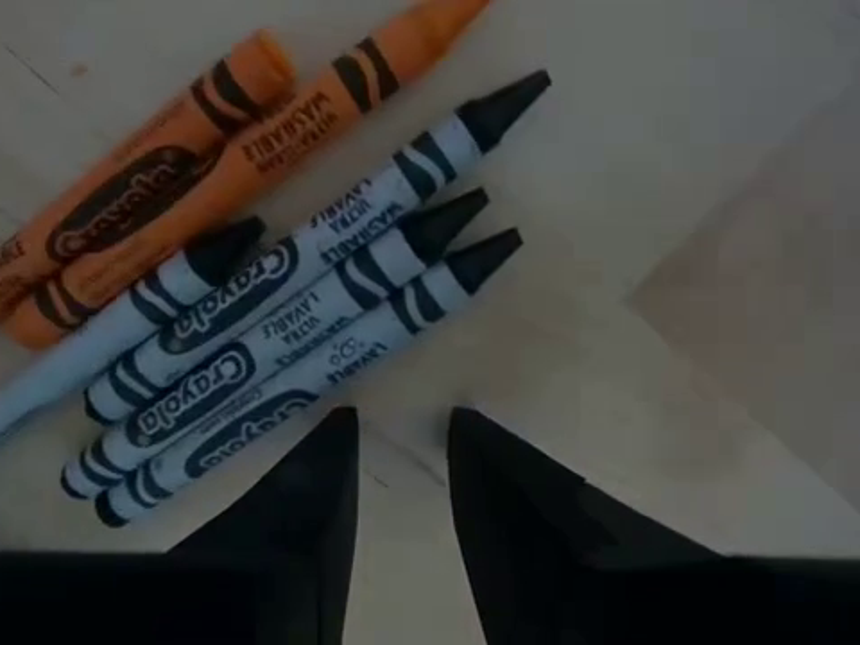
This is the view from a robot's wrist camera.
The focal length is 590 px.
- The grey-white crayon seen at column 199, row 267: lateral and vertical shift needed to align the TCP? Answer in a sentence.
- For the TCP to aim directly at the grey-white crayon seen at column 199, row 267, the required in-plane correction is 1.3 in left and 1.3 in up.
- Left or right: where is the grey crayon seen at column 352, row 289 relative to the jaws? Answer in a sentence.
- The side of the gripper that the grey crayon seen at column 352, row 289 is on is the left.
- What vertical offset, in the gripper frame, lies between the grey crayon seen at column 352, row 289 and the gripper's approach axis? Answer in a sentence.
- The vertical component of the grey crayon seen at column 352, row 289's offset from the gripper axis, in the wrist image, is 1.2 in up.
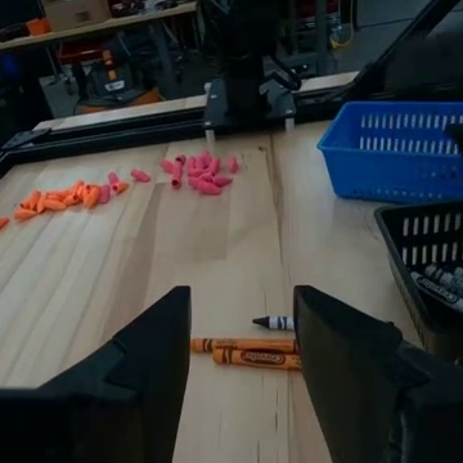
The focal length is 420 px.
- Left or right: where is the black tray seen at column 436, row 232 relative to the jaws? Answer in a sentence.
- The side of the gripper that the black tray seen at column 436, row 232 is on is the right.
